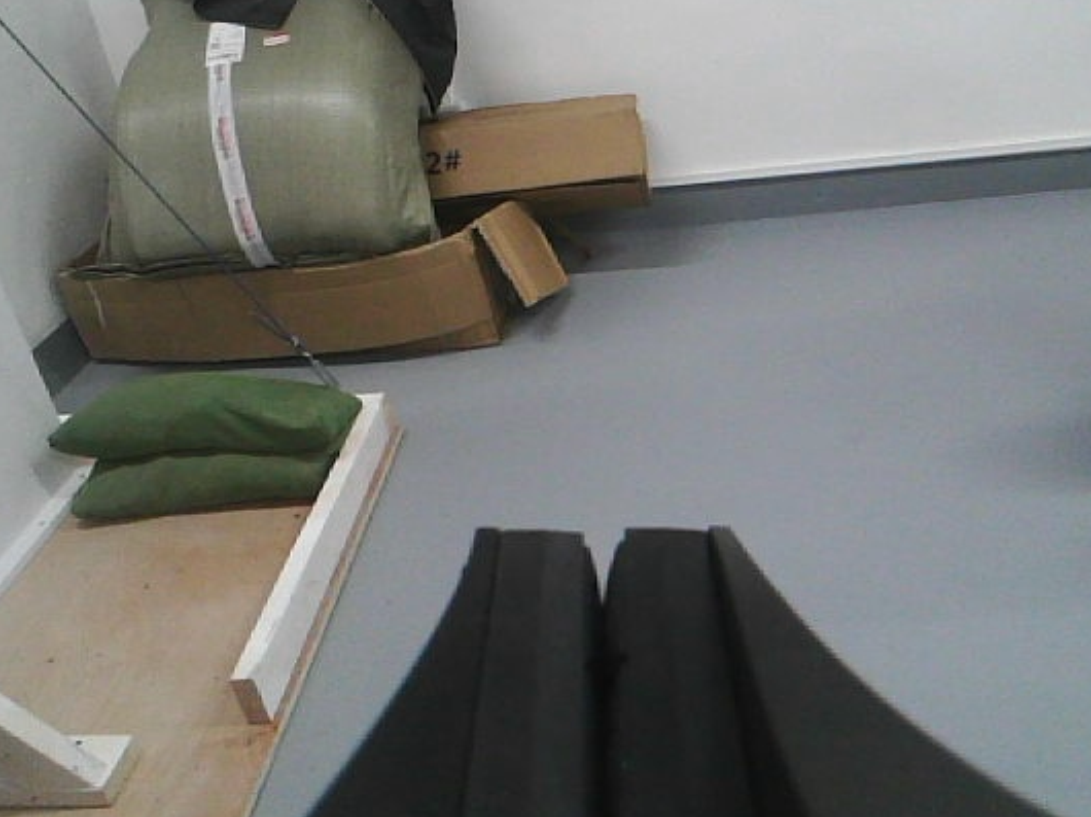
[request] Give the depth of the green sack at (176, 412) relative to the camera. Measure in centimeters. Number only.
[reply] 163.0
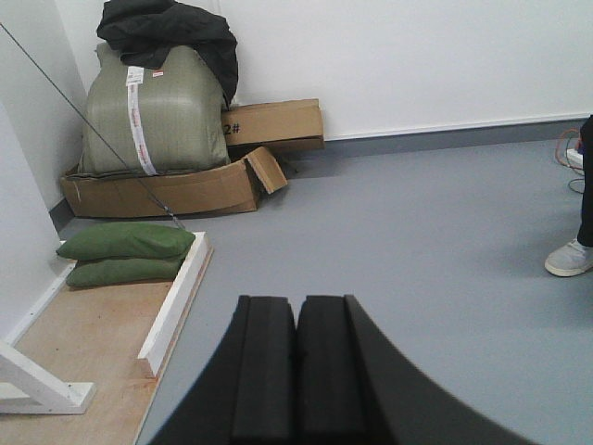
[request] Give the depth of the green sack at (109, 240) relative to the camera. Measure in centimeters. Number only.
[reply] 165.1
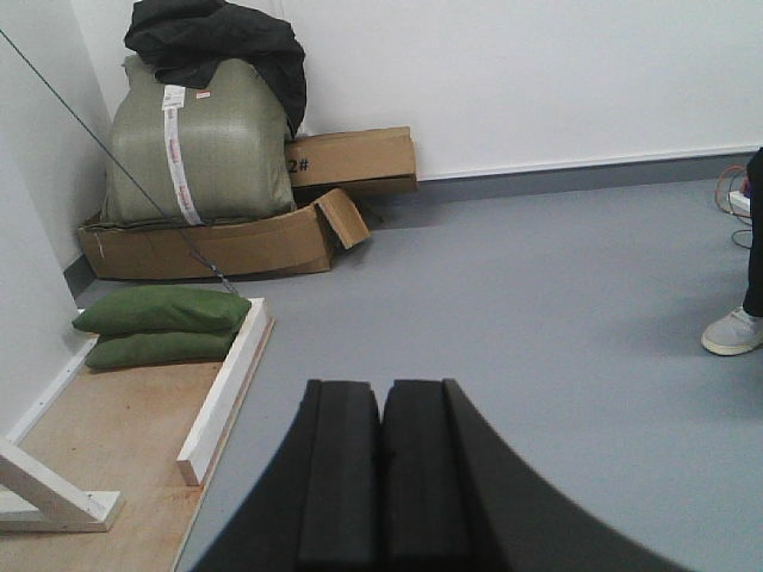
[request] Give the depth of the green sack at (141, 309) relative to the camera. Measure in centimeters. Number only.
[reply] 165.1
